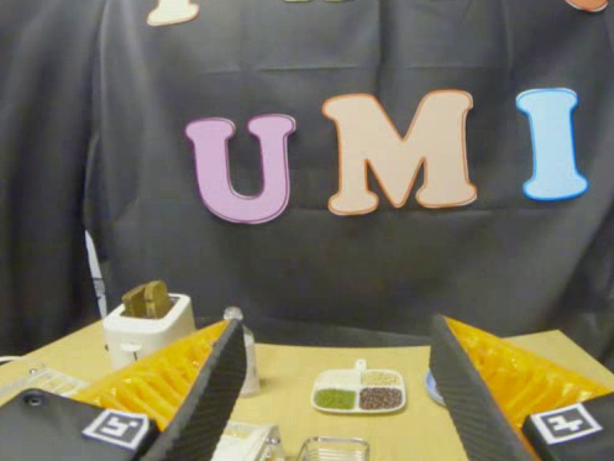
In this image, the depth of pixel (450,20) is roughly 80 centimeters.
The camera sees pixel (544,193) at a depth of 80 centimeters.
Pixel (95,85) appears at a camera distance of 102 centimeters.
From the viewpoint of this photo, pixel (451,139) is 84 centimeters away.
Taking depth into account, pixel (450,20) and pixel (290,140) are 52 centimeters apart.
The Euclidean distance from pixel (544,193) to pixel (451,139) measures 26 centimeters.
